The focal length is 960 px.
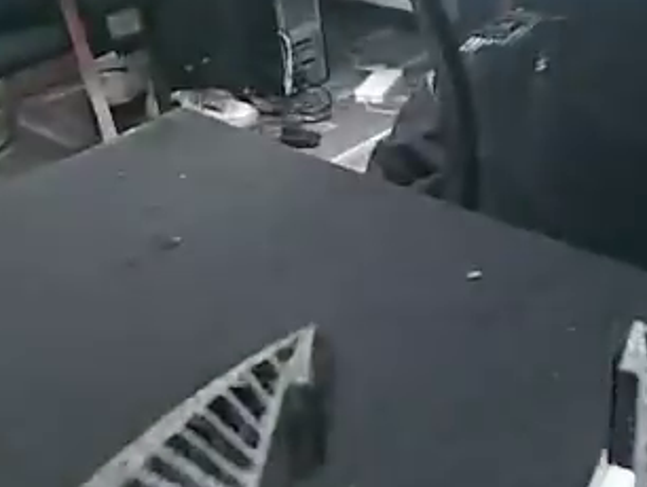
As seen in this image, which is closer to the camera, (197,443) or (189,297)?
(197,443)

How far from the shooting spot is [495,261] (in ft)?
1.752

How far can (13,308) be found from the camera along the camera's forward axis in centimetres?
56.0

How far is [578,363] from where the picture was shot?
460 millimetres

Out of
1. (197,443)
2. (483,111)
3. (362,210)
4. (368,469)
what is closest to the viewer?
(197,443)

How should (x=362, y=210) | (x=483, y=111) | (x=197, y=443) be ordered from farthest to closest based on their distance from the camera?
1. (x=483, y=111)
2. (x=362, y=210)
3. (x=197, y=443)

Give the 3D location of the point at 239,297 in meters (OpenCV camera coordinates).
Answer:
(-0.046, 0.029, 0.537)

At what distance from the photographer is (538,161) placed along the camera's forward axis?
852 mm

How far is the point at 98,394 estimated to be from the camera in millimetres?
491

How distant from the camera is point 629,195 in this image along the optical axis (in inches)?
31.55

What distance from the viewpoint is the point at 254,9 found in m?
2.190

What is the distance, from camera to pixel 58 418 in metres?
0.481

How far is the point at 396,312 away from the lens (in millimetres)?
508

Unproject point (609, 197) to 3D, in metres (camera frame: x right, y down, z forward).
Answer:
(0.250, -0.039, 0.817)

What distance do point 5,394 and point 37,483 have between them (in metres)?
0.068

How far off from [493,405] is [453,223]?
0.497 feet

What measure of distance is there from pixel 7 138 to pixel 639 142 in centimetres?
171.4

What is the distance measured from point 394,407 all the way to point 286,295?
0.108 metres

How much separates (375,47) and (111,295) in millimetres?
1923

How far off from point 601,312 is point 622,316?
0.035 ft

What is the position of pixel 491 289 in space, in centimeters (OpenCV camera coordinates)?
(9.1, 2.5, 51.5)

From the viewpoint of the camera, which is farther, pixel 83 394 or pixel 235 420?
pixel 83 394
